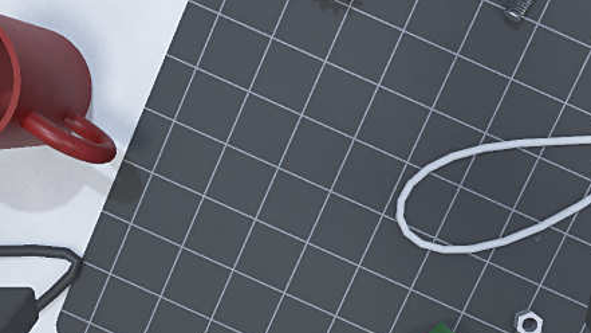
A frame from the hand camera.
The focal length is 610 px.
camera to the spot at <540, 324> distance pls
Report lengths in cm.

33.1

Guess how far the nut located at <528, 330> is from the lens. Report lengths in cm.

33.4

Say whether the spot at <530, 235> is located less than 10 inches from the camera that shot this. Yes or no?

No.

